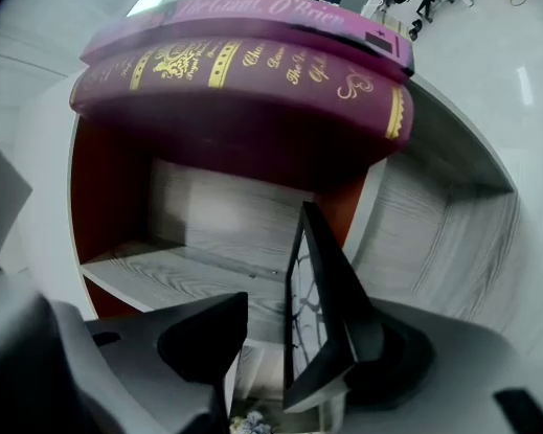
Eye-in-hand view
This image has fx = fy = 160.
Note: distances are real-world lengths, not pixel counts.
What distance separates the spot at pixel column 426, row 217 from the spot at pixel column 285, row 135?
314 mm.

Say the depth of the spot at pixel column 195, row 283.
176 mm.

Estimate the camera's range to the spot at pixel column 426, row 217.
216 mm.

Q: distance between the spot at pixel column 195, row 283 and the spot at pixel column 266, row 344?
108 mm.

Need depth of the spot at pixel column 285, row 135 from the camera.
82 mm.

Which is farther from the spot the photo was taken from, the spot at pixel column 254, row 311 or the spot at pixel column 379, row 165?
The spot at pixel column 254, row 311.

